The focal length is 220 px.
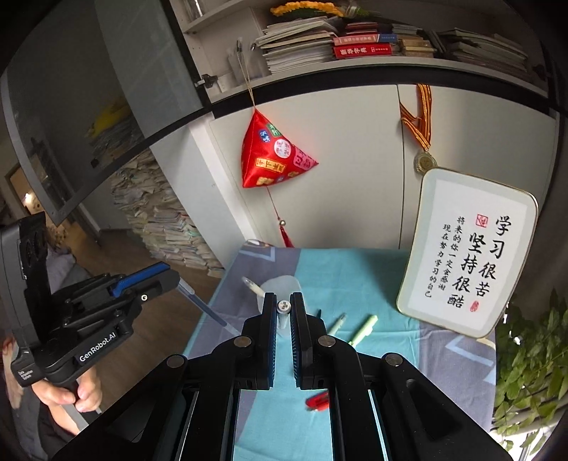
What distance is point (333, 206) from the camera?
0.646 meters

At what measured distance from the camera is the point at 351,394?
0.163 ft

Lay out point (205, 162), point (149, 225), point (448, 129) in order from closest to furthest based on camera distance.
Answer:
point (448, 129) < point (205, 162) < point (149, 225)

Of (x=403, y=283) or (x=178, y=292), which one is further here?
(x=178, y=292)

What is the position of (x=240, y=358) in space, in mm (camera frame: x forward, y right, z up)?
(71, -15, -43)

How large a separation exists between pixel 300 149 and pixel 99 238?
3590mm

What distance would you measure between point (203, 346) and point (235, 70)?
0.684 metres

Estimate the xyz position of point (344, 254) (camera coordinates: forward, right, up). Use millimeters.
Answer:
(461, 135, -26)

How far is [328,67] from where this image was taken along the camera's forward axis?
372mm

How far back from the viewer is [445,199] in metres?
0.229

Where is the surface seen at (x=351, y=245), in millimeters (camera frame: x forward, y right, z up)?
(734, 242, -12)

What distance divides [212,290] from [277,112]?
1040mm

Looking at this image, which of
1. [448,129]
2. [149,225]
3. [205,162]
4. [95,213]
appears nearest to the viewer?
[448,129]

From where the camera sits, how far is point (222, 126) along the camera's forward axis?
558mm

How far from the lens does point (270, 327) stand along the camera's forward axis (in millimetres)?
88

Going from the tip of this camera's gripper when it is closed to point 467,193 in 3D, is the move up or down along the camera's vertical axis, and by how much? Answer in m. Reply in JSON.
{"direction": "up", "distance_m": 0.100}

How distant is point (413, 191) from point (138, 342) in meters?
1.587

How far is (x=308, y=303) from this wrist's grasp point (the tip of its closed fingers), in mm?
287

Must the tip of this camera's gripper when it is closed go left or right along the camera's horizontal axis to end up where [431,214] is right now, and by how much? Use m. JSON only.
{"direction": "right", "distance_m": 0.205}

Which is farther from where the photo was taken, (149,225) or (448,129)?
(149,225)

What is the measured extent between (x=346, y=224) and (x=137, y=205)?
1.206 meters

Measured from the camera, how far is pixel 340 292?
0.396m

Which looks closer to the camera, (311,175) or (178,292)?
(311,175)

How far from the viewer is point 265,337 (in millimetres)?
83

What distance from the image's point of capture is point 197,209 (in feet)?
2.560

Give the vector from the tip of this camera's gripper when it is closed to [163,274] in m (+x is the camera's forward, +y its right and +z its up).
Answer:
(0.033, -0.100, 0.009)

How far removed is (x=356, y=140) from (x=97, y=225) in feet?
13.164
